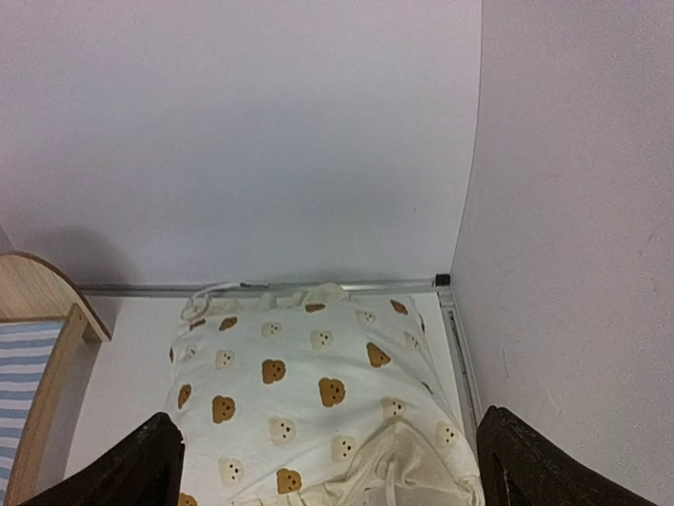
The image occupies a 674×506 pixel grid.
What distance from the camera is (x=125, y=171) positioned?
2.014ft

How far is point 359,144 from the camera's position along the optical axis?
1.891 feet

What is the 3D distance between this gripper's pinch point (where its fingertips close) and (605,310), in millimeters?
278

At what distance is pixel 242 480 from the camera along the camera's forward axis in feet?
1.204

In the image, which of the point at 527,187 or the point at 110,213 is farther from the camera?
the point at 110,213

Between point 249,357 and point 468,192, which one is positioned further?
point 468,192

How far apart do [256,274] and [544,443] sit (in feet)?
2.414

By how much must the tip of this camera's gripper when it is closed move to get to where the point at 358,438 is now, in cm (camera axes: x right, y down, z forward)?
(3.4, 17.1, 30.5)

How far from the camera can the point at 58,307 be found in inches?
22.63

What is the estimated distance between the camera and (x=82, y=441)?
0.480 metres

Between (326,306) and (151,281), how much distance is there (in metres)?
0.492

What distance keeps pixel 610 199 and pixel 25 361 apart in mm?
898

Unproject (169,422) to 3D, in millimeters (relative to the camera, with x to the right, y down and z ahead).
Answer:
(-48, 50, 93)

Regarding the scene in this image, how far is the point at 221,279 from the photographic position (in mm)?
786

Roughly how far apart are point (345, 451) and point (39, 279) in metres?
0.612

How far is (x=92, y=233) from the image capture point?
71.6 centimetres

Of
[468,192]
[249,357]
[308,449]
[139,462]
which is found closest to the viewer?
[139,462]

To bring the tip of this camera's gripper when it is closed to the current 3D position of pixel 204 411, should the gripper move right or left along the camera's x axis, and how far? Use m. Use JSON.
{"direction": "left", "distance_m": 0.163}

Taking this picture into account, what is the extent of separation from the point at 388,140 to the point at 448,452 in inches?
18.63

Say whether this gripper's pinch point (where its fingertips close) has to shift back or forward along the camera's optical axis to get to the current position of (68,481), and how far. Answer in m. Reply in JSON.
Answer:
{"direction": "back", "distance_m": 0.041}

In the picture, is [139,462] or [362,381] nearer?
[139,462]

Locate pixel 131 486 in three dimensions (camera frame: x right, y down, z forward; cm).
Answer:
(-4.8, 5.6, 6.6)

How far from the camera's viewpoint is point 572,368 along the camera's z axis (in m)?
0.287

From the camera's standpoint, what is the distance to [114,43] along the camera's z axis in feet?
1.493

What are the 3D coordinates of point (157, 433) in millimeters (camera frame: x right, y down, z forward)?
(-47, 49, 83)

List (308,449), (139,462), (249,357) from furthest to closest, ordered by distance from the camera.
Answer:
1. (249,357)
2. (308,449)
3. (139,462)

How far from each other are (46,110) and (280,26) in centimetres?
49.0
